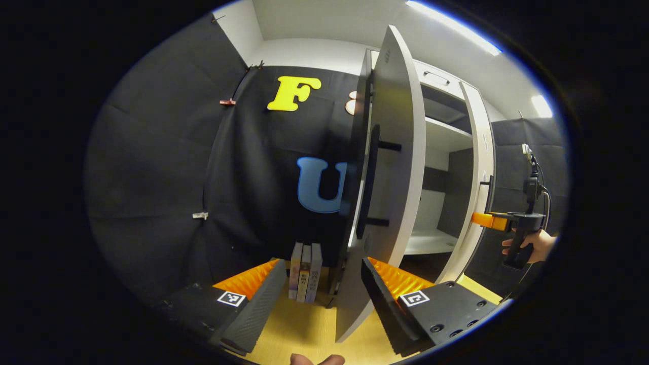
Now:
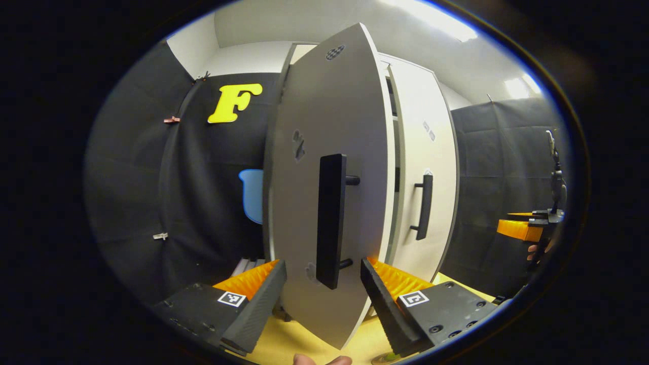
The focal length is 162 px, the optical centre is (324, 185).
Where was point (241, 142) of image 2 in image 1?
[301, 132]
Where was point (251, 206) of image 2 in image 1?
[306, 193]
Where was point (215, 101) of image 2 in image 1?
[274, 90]
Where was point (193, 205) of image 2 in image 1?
[243, 187]
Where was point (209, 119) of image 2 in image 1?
[268, 106]
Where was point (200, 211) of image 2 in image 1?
[249, 193]
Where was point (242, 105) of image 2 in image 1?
[302, 96]
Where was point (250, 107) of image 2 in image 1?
[309, 100]
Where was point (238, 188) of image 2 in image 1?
[294, 175]
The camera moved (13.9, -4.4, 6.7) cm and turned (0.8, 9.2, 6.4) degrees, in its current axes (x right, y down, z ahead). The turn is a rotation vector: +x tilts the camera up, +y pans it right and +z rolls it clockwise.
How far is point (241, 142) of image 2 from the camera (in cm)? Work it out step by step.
Same point in image 1: (301, 132)
Lens distortion: too large to triangulate
Depth ≈ 73.4 cm
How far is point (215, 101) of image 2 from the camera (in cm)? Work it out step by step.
Same point in image 1: (274, 90)
Lens distortion: too large to triangulate
Depth ≈ 68.9 cm
